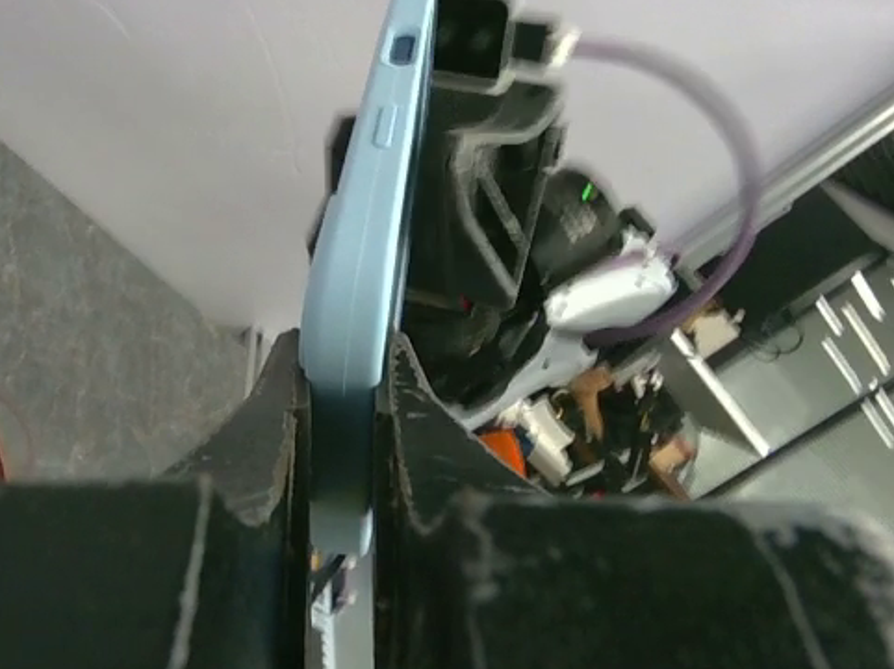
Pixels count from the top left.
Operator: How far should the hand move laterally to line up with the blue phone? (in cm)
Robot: About 0.2 cm to the right, I think.
